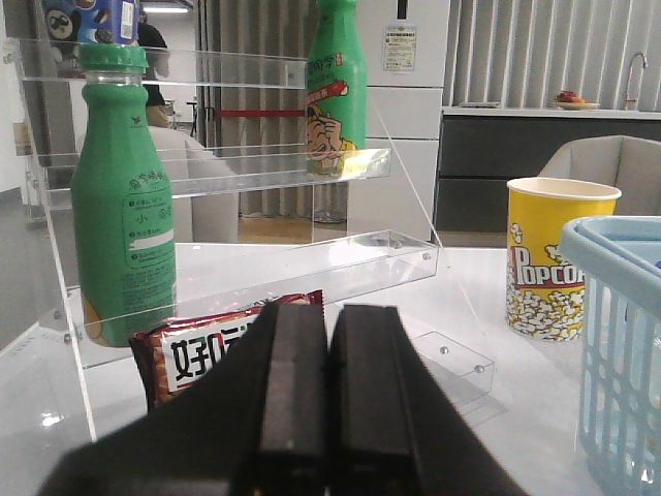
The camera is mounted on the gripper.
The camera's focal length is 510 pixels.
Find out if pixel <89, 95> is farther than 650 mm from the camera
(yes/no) No.
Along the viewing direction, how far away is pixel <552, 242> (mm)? Approx. 560 mm.
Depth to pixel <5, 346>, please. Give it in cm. Approx. 56.1 cm.
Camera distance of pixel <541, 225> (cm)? Approx. 56.0 cm.
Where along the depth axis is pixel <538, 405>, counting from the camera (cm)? Approx. 47.7 cm.
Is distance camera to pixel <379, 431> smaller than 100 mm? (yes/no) Yes.
